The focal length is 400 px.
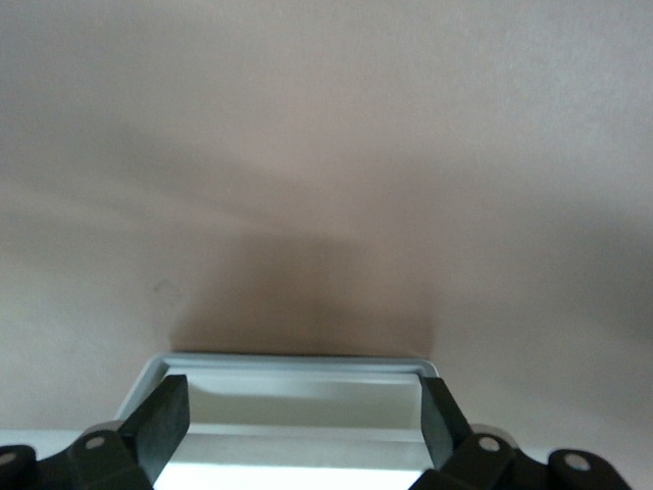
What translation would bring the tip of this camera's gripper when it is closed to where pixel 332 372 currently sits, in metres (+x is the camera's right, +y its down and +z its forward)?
(0.013, 0.059, 0.227)

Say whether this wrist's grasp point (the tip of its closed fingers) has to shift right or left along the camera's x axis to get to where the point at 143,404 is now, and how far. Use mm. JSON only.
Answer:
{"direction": "left", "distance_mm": 49}

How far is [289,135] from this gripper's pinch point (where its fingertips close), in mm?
204

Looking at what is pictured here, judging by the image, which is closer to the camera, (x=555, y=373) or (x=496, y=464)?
(x=496, y=464)

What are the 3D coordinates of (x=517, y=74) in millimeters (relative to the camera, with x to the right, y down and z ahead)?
(133, -124, 276)

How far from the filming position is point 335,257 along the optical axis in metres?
0.35

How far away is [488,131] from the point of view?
0.968 ft

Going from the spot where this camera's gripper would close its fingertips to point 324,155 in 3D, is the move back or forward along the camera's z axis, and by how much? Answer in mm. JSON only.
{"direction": "forward", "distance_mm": 144}

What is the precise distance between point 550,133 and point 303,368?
0.30 metres

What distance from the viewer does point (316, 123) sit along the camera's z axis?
0.30m

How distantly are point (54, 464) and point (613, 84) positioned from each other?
36.7 centimetres

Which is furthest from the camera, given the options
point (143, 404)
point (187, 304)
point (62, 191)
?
point (187, 304)

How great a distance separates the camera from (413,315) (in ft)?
1.23

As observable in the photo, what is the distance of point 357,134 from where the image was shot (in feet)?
0.98

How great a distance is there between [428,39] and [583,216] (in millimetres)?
192

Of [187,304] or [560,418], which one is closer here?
[187,304]

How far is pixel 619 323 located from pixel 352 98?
1.066ft

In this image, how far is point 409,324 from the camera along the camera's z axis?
1.249 ft

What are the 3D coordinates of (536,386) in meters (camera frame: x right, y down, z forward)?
(0.217, 0.144, 0.412)

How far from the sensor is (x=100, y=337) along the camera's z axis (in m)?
0.40

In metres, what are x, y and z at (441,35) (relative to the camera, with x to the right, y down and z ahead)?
(0.076, -0.146, 0.267)

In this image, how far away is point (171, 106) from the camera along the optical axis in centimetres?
29.5

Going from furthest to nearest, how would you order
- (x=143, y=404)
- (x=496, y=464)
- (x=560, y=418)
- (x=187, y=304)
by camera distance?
(x=560, y=418)
(x=187, y=304)
(x=143, y=404)
(x=496, y=464)

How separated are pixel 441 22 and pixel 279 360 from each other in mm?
320

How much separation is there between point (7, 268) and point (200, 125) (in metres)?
0.24

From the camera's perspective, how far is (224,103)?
293 millimetres
